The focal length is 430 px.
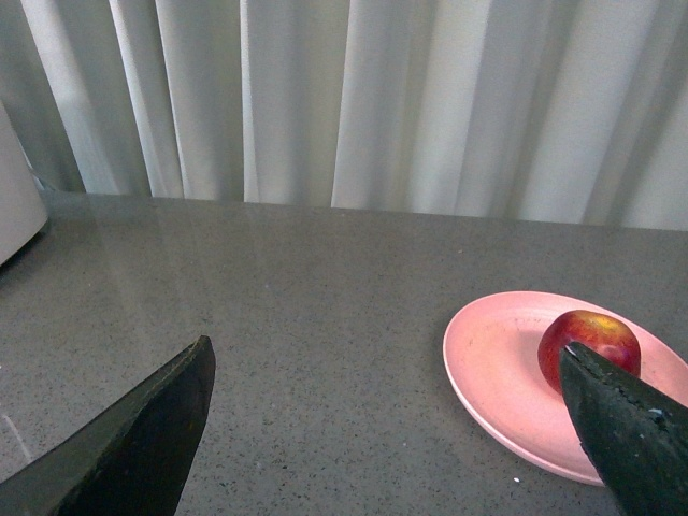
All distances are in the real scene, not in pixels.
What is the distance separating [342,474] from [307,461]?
1.15 inches

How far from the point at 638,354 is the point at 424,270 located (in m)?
0.271

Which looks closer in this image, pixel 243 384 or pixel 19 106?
pixel 243 384

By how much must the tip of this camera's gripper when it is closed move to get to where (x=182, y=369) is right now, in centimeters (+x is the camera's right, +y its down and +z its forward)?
(-4.1, 0.0, -1.7)

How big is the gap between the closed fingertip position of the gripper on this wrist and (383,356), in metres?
0.343

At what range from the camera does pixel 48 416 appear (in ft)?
1.216

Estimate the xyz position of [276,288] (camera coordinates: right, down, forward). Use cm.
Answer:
(-8.3, 3.1, 53.9)

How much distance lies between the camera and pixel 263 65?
0.607 metres

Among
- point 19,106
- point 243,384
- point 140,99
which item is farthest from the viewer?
point 19,106

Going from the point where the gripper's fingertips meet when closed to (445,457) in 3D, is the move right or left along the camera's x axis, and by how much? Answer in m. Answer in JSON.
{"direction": "right", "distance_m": 0.073}

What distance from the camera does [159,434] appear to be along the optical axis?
0.076m

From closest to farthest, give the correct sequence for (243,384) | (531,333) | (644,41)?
(243,384), (531,333), (644,41)

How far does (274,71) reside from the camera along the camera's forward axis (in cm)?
61.7

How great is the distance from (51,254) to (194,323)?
0.297 m

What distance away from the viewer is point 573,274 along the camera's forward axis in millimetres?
570

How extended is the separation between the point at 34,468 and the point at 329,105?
66.0 cm

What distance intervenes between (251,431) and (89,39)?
637 mm

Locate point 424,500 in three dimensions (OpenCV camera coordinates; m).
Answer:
(0.059, 0.172, 0.310)

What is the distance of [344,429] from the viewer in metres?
0.361

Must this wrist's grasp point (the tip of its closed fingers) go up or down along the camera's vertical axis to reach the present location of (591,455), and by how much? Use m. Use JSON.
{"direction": "down", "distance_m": 0.019}

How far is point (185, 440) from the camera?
0.086 meters

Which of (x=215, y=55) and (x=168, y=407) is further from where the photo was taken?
(x=215, y=55)

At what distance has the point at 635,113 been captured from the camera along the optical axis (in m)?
0.616

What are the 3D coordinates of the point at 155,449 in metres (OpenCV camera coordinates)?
(-0.033, 0.033, 0.075)

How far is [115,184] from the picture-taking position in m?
0.771

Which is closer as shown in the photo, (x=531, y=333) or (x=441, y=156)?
(x=531, y=333)

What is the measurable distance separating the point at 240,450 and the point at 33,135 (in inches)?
28.28
